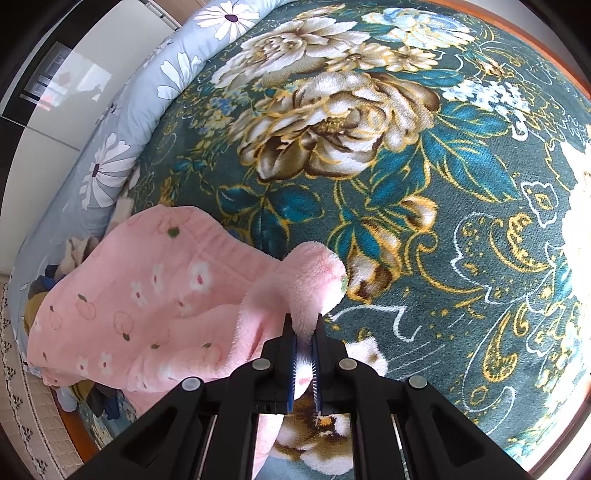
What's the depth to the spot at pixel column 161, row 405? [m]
approx. 0.049m
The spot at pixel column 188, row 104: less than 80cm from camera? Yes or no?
yes
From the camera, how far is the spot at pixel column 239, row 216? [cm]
approx. 23.7cm
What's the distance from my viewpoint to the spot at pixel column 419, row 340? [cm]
approx. 15.6cm
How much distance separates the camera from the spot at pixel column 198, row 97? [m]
approx. 0.326m
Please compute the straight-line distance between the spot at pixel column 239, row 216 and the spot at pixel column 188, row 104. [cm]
approx. 32.2cm
